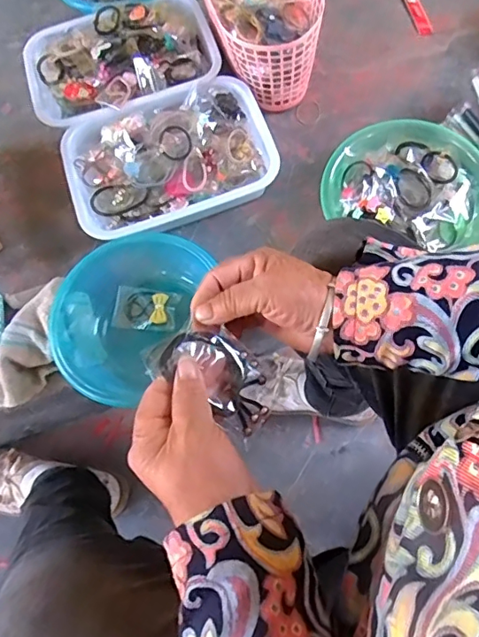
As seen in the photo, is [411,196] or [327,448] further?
[327,448]

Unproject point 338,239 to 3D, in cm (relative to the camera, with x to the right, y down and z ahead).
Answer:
(8.4, -6.7, 41.3)

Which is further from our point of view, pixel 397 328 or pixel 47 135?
pixel 47 135

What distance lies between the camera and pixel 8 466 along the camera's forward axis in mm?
820

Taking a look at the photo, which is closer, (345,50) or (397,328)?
(397,328)

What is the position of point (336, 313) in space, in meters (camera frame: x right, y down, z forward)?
(0.068, -0.004, 0.344)

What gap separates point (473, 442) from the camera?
0.216m

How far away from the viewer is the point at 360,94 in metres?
0.812

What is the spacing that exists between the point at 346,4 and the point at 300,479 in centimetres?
85.0

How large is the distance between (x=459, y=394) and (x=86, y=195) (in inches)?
22.90

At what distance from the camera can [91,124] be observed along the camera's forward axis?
75.8cm

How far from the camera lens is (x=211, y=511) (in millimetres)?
304

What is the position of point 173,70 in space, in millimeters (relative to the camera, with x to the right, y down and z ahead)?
(-102, -399, 801)

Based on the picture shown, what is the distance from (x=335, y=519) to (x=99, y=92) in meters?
0.749

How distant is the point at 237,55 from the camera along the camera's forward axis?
70.9 centimetres

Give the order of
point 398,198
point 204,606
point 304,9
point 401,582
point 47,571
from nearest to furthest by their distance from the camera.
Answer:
point 401,582 < point 204,606 < point 47,571 < point 398,198 < point 304,9

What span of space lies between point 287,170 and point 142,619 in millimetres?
608

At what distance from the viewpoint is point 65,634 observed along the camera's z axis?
0.386 meters

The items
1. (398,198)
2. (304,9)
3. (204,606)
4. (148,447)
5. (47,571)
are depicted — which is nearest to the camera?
(204,606)

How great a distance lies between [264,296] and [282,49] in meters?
0.487

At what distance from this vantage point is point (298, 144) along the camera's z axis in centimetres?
79.2

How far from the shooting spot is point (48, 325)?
68.6cm

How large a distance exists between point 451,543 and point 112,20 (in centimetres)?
87.5
